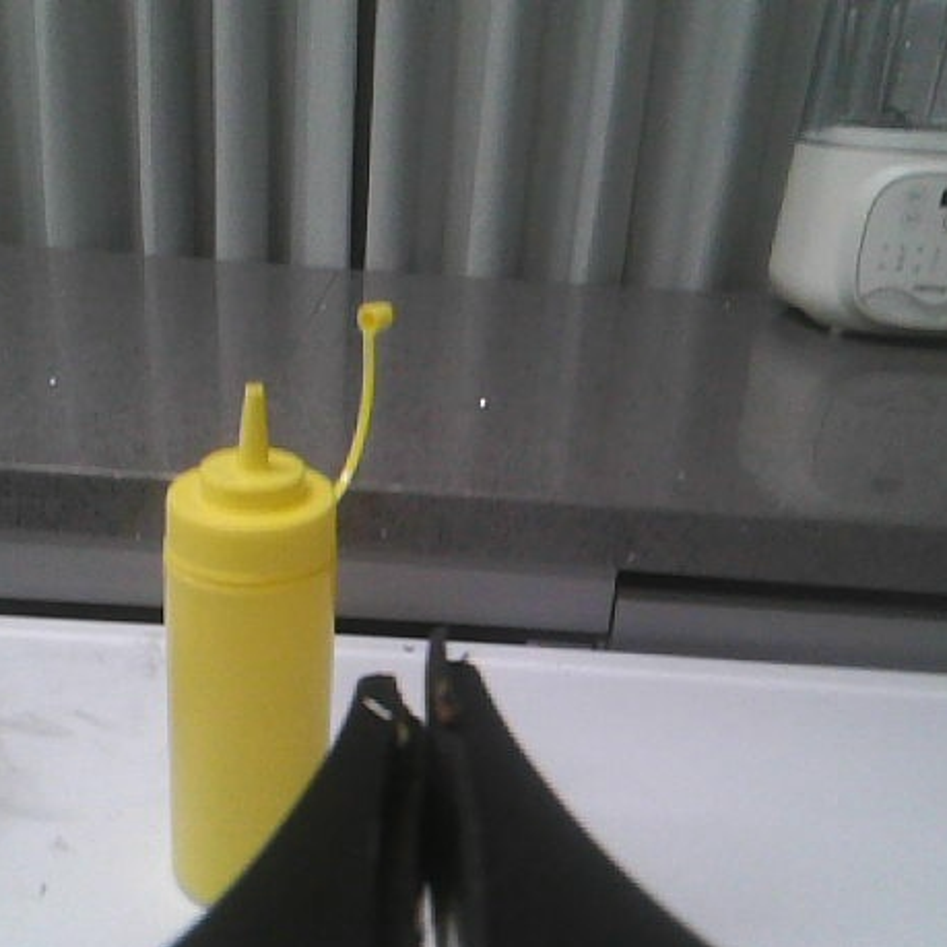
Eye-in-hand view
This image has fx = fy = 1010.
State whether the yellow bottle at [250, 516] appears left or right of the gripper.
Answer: left
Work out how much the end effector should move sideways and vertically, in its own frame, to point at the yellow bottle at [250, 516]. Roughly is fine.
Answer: 6 cm left; 6 cm down
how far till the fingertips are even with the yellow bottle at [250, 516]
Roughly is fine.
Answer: 22 cm
